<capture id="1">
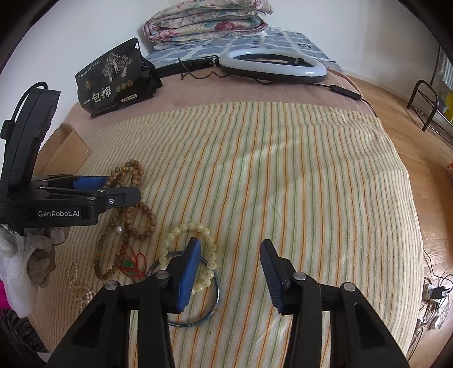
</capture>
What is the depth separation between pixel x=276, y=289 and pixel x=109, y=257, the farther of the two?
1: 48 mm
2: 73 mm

2

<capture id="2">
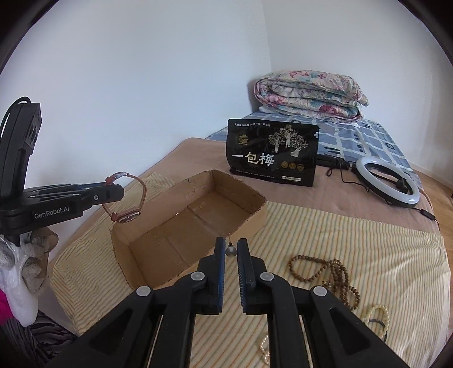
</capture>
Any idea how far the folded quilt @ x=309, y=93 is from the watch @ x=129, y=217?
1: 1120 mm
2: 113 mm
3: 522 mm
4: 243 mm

1

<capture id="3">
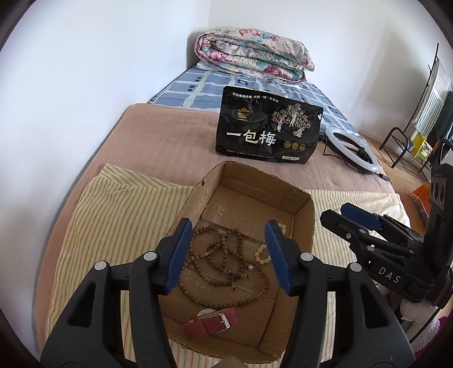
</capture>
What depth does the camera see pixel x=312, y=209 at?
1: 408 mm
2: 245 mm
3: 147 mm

2

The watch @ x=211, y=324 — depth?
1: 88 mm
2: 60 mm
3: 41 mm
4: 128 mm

4

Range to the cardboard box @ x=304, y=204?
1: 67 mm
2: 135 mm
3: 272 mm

3

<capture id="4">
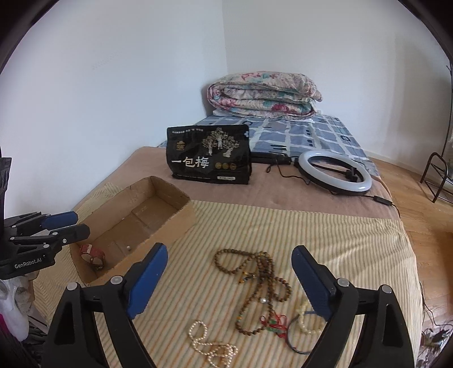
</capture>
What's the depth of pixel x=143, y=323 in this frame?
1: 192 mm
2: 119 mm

1

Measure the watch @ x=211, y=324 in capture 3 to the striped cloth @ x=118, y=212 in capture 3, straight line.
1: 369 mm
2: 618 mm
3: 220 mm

3

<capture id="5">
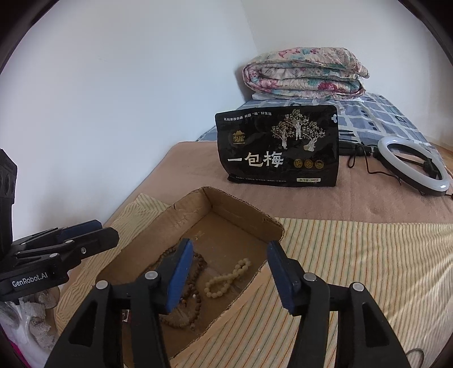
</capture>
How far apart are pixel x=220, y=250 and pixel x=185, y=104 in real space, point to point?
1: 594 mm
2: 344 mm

1

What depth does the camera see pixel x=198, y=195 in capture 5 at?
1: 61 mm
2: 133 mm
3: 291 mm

3

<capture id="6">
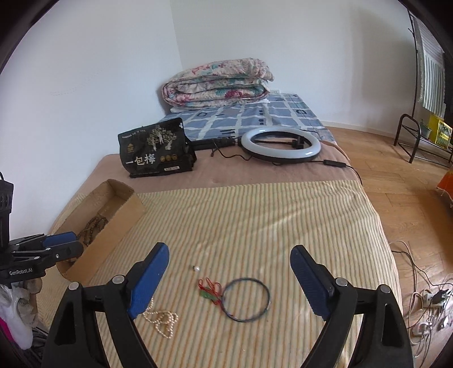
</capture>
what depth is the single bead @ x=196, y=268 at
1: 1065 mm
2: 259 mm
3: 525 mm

2

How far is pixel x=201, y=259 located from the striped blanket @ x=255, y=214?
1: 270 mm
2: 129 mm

2

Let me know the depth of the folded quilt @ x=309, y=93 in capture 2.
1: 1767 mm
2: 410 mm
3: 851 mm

3

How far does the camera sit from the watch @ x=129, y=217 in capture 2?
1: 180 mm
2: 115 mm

1

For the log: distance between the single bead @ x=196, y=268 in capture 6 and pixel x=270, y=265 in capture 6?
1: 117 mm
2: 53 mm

1

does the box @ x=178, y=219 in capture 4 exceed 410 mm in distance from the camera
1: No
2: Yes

1

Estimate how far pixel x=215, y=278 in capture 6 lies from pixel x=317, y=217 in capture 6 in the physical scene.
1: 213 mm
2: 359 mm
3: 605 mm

1

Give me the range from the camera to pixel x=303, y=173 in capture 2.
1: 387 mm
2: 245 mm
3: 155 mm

1

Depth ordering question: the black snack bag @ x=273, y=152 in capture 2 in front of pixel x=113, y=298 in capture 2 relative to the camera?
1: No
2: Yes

1

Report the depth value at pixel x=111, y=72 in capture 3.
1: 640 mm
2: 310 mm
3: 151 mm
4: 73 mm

2

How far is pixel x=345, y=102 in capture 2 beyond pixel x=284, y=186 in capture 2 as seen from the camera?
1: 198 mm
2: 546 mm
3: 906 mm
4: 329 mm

4

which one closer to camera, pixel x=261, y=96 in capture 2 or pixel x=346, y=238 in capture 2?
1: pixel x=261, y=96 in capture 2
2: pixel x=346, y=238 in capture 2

2

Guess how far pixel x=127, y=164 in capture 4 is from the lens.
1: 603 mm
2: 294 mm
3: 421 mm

1

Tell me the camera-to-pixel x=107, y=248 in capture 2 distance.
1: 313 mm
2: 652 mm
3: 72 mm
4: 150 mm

1

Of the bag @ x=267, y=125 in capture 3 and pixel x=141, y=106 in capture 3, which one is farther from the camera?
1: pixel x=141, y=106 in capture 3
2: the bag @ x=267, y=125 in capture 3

1

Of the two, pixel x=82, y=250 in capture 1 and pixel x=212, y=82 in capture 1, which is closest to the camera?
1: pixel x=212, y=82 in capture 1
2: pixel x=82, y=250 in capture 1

2

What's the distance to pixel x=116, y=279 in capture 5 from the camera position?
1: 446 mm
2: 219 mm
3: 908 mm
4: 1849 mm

2

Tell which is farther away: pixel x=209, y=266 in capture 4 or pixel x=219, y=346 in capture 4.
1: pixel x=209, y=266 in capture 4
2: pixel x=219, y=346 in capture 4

1

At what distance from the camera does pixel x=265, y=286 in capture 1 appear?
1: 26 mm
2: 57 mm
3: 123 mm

3

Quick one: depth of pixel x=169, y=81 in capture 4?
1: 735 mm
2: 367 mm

1

